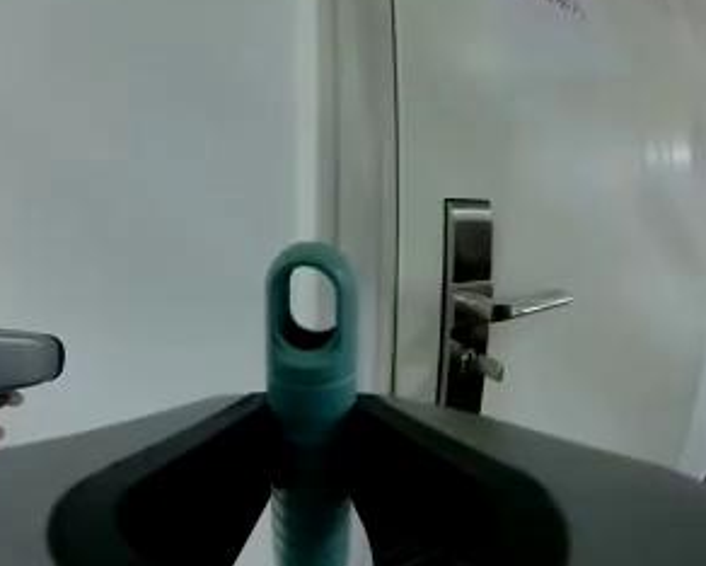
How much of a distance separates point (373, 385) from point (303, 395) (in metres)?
0.35

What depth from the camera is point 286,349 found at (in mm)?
101

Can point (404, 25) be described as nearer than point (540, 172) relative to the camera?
Yes

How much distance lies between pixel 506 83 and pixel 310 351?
506 mm

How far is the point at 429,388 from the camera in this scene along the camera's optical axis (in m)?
0.48

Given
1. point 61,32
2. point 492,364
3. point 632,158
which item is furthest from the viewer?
point 632,158

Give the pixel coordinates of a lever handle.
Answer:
[504,310]

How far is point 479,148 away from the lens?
0.44m

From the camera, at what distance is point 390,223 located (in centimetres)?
41.2

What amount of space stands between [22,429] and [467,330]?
53.2 cm

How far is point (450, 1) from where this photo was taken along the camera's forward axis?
0.39m

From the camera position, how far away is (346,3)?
32.7cm

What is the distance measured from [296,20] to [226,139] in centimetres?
15.8

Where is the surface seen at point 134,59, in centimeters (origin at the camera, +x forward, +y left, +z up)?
(27.8, 21.6, 21.4)

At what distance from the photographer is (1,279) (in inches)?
10.67

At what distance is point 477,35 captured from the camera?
1.361 feet

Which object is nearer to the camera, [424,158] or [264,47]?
[264,47]

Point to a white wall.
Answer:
(30, 139)

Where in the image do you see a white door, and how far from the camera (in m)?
(566, 185), 0.520 m

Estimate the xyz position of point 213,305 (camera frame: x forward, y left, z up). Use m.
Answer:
(0.360, 0.140, -0.026)
